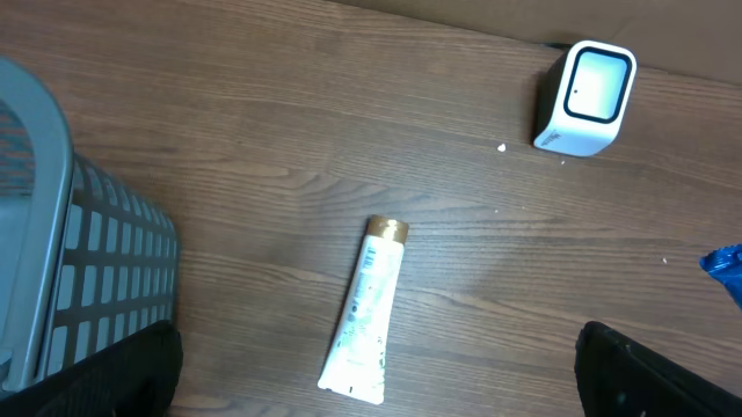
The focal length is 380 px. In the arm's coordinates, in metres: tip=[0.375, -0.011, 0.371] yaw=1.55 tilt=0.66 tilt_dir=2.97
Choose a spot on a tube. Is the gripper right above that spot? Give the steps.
Tube: pixel (351, 377)
Where the gripper would land: (336, 294)
Gap right in the image ≈ 0.020 m
Gap up in the image ≈ -0.093 m
Image right, in the arm's axes = (cos(yaw), sin(yaw)) = (cos(1.55), sin(1.55)) = (0.021, 1.000)
Image up, in the arm's axes = (-sin(yaw), cos(yaw)) = (-1.000, 0.021)
Move = gap right · image right + gap up · image up = 0.020 · (0.021, 1.000) + (-0.093) · (-1.000, 0.021) = (0.093, 0.018) m
Goal = tip + move = (0.375, -0.011) + (0.093, 0.018) = (0.468, 0.007) m
Distance to move = √(0.093² + 0.018²) = 0.095 m
Lined up (within 0.02 m)? 0.095 ≥ 0.02, so no
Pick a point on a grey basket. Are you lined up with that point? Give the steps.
Grey basket: pixel (88, 238)
Where the gripper would land: (336, 294)
Gap right in the image ≈ -0.165 m
Gap up in the image ≈ 0.042 m
Image right, in the arm's axes = (cos(yaw), sin(yaw)) = (cos(1.55), sin(1.55)) = (0.021, 1.000)
Image up, in the arm's axes = (-sin(yaw), cos(yaw)) = (-1.000, 0.021)
Move = gap right · image right + gap up · image up = -0.165 · (0.021, 1.000) + 0.042 · (-1.000, 0.021) = (-0.045, -0.164) m
Goal = tip + move = (0.375, -0.011) + (-0.045, -0.164) = (0.330, -0.175) m
Distance to move = √((-0.045)² + (-0.164)²) = 0.170 m
Lined up (within 0.02 m)? 0.170 ≥ 0.02, so no
